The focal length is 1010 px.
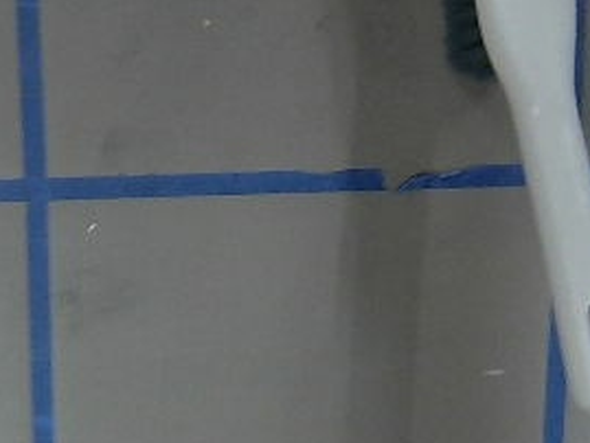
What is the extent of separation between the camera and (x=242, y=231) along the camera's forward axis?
453mm

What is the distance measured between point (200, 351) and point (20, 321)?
82 millimetres

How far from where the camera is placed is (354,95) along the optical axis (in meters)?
0.458

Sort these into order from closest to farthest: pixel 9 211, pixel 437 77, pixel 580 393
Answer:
pixel 580 393 < pixel 9 211 < pixel 437 77

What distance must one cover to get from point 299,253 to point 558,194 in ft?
0.370

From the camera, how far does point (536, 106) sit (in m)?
0.416

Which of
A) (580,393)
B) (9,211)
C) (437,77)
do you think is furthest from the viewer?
(437,77)

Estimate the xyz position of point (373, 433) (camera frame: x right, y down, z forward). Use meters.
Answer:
(0.037, 0.099, 0.475)

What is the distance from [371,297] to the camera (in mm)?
468

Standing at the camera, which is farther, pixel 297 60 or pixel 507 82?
pixel 297 60

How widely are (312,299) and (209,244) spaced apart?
0.176 feet

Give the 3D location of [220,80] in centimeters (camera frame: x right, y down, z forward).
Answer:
(-3.3, -6.1, 44.5)

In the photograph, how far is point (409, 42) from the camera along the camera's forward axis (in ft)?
1.512

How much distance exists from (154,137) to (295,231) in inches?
2.97

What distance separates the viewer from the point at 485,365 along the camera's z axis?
482mm

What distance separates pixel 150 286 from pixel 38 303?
0.050 meters

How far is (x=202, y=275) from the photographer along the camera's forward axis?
0.451m

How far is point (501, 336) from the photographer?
48.2cm

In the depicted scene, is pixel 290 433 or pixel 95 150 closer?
pixel 95 150

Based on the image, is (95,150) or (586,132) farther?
(586,132)

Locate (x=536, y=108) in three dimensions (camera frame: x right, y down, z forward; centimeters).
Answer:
(9.3, -4.3, 41.6)

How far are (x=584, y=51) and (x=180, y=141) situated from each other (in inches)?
7.21

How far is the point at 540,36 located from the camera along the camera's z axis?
16.43 inches
